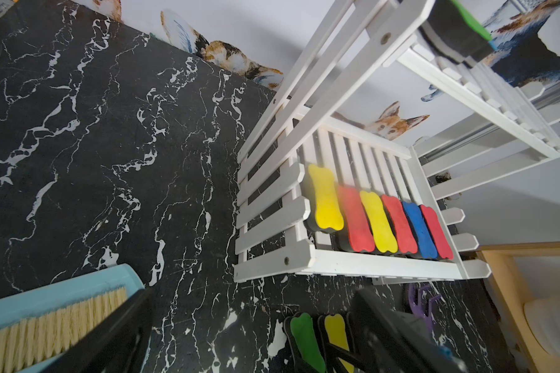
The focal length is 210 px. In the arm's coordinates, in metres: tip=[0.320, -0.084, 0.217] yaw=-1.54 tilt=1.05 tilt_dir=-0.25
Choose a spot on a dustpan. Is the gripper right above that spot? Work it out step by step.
Dustpan: at (32, 303)
Going straight down, the gripper lands at: (182, 305)
Offset right in the image ≈ -0.142 m
Offset up in the image ≈ 0.001 m
Image right, in the arm's axes = (cos(yaw), sin(yaw)) = (cos(-1.54), sin(-1.54)) = (0.031, -1.000)
Image up, in the arm's axes = (-sin(yaw), cos(yaw)) = (1.000, 0.031)
Move = offset right × image right + offset up × image up = -0.142 × (0.031, -1.000) + 0.001 × (1.000, 0.031) = (-0.003, 0.142) m
New position = tip + move = (0.320, -0.084) + (-0.003, 0.142) = (0.317, 0.058) m
Length of the move = √((-0.003)² + 0.142²) = 0.142 m
Lined up (within 0.02 m)? 0.142 ≥ 0.02, so no
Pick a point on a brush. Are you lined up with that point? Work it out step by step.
Brush: at (36, 338)
Going straight down, the gripper lands at: (182, 305)
Offset right in the image ≈ -0.127 m
Offset up in the image ≈ -0.025 m
Image right, in the arm's axes = (cos(yaw), sin(yaw)) = (cos(-1.54), sin(-1.54)) = (0.031, -1.000)
Image up, in the arm's axes = (-sin(yaw), cos(yaw)) = (1.000, 0.031)
Move = offset right × image right + offset up × image up = -0.127 × (0.031, -1.000) + (-0.025) × (1.000, 0.031) = (-0.029, 0.126) m
New position = tip + move = (0.320, -0.084) + (-0.029, 0.126) = (0.291, 0.042) m
Length of the move = √((-0.029)² + 0.126²) = 0.129 m
Lined up (within 0.02 m)? 0.129 ≥ 0.02, so no
